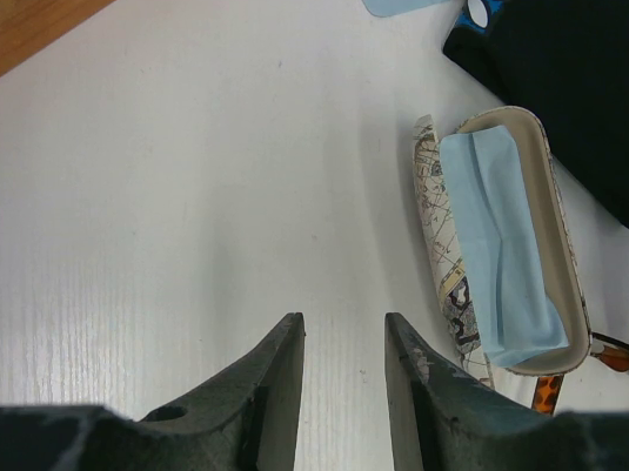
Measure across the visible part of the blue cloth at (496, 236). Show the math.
Physical size ≈ 13.3 cm
Edges: (470, 134), (529, 358)
Size in pixels = √((529 − 470)² + (358 − 134)²) = 232 px
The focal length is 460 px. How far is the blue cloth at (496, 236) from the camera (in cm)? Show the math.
Depth = focal length × physical size / size in pixels = 460 × 13.3 / 232 = 26.4 cm
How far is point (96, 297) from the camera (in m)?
0.22
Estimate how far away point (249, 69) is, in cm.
25.2
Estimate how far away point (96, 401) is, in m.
0.21
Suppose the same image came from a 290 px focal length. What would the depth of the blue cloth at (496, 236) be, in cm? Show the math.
Depth = focal length × physical size / size in pixels = 290 × 13.3 / 232 = 16.6 cm
